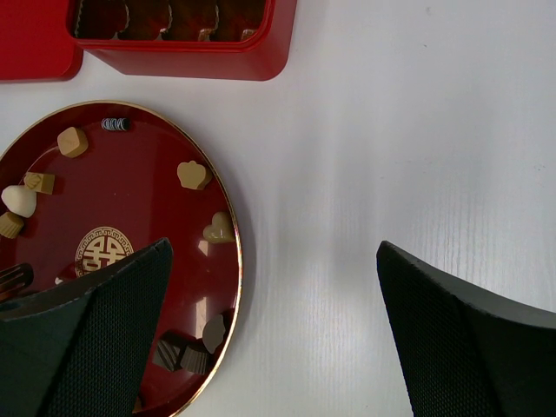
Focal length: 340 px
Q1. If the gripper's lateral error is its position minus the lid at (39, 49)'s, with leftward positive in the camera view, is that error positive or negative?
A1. Negative

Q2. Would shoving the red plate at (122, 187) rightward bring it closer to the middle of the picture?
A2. Yes

